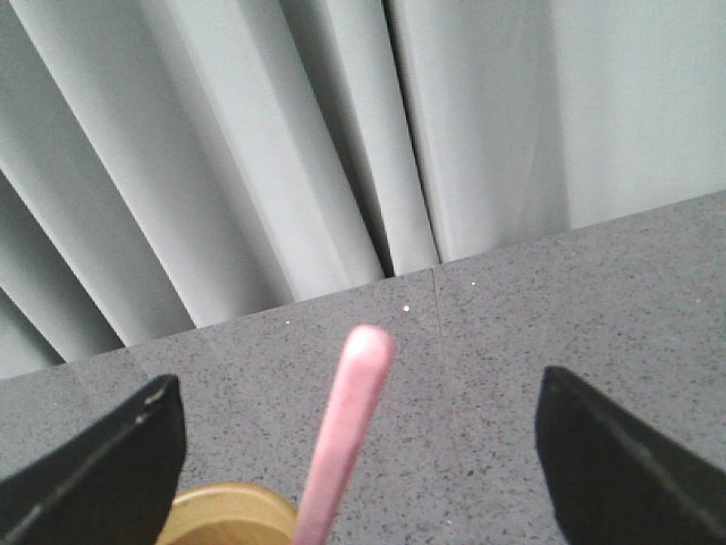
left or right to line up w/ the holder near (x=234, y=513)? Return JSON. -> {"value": "left"}
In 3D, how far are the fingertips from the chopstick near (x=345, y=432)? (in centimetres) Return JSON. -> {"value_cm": 3.0}
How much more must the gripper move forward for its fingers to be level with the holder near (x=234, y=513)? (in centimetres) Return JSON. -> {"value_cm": 4.0}
